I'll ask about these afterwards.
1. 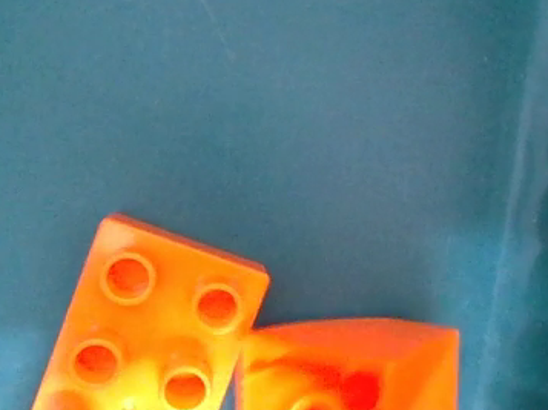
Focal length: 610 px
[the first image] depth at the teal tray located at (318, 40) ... 117 mm.
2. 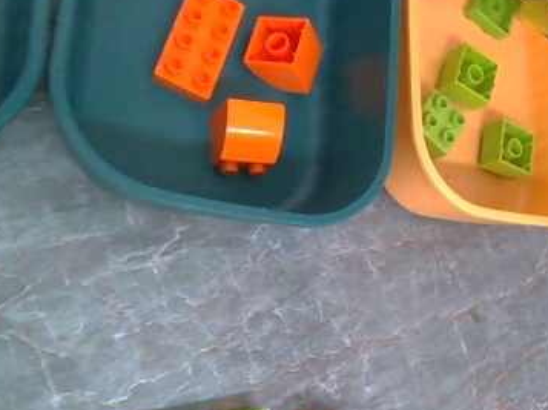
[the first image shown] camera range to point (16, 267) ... 116 mm.
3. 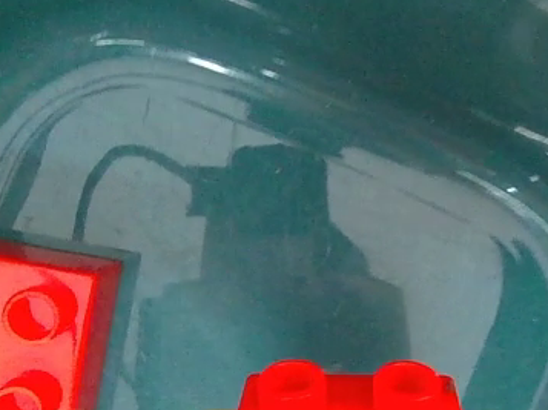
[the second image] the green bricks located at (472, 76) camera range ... 411 mm.
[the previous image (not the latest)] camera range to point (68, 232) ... 307 mm.
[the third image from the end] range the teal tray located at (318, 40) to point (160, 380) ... 70 mm.
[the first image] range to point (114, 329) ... 109 mm.
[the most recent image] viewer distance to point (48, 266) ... 108 mm.
